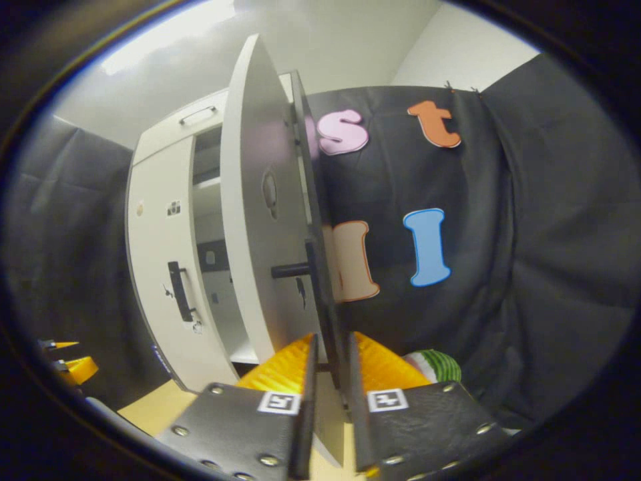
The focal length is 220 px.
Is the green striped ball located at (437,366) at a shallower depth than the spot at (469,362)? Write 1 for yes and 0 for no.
1
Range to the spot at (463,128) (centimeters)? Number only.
65.0
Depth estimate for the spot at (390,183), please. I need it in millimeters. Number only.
734
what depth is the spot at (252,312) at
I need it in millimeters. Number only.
120
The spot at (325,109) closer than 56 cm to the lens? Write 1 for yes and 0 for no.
0
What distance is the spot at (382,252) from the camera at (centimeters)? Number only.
75.0
